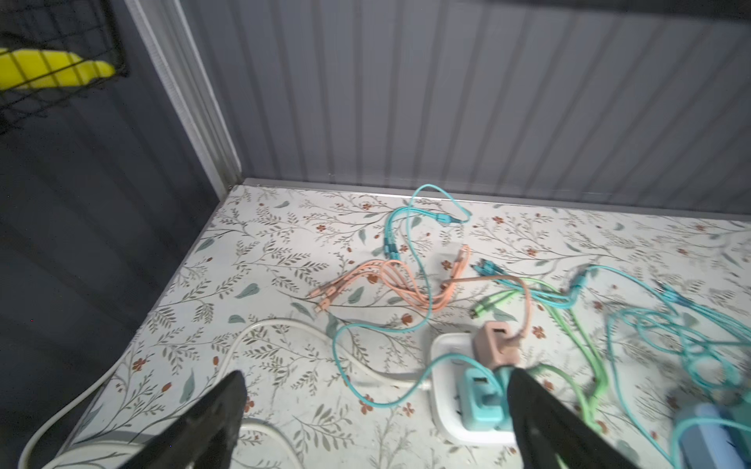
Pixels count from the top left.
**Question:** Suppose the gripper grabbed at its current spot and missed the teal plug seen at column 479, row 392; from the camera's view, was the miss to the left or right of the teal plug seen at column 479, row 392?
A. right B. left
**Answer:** B. left

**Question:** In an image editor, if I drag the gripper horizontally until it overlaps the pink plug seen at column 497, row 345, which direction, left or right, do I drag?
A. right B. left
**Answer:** A. right

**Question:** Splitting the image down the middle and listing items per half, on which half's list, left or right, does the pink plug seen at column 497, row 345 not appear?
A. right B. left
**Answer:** B. left

